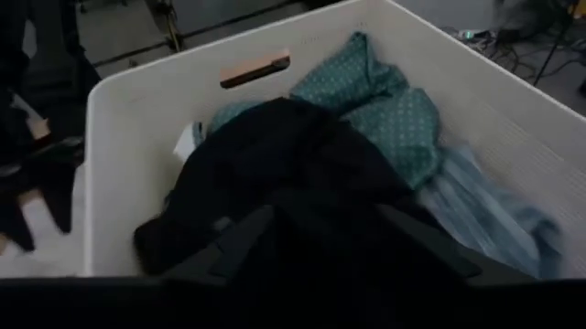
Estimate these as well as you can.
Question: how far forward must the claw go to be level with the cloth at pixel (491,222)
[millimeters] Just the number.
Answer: 76

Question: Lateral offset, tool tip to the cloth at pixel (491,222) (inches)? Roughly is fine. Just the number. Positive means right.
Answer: 5

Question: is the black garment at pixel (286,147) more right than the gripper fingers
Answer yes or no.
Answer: no

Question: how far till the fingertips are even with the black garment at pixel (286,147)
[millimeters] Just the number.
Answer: 123

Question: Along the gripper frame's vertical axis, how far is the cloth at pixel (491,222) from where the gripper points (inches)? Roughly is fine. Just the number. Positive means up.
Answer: -2

